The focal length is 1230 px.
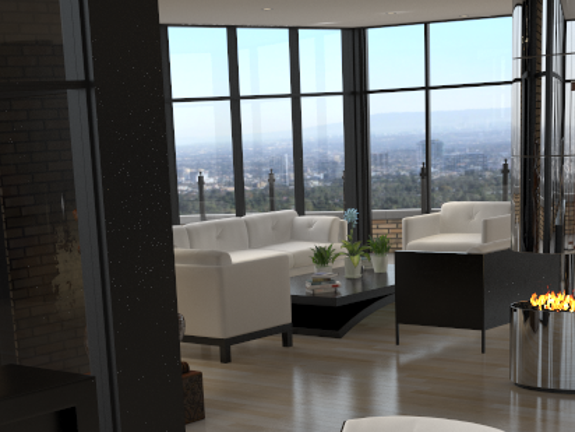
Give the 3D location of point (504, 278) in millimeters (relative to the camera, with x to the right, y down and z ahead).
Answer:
(1653, 489, 9613)

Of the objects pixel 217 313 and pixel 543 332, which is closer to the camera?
pixel 543 332

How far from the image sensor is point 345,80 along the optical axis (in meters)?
14.6

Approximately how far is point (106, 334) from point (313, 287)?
4271 millimetres

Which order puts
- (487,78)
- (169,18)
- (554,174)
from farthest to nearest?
(487,78) > (169,18) > (554,174)

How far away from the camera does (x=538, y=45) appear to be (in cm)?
790

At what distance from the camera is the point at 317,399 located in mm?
8113

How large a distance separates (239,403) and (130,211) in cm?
204

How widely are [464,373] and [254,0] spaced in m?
3.70

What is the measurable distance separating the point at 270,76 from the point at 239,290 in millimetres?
4509

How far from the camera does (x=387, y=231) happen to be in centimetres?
1481

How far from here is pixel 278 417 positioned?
7649mm

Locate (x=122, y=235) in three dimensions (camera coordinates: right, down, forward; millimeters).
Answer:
(-866, 101, 6516)

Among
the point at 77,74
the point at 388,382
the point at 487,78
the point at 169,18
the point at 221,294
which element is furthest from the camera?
the point at 487,78

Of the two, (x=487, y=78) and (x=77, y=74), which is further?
(x=487, y=78)

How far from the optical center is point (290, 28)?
13871 millimetres

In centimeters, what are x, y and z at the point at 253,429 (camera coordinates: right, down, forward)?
(-20, 127, 735)

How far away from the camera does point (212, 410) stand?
7920 millimetres

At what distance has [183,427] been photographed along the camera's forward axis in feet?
22.5

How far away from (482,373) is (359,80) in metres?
6.51

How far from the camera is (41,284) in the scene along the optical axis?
623 cm

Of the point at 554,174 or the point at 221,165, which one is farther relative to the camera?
the point at 221,165

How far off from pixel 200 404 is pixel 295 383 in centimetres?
115
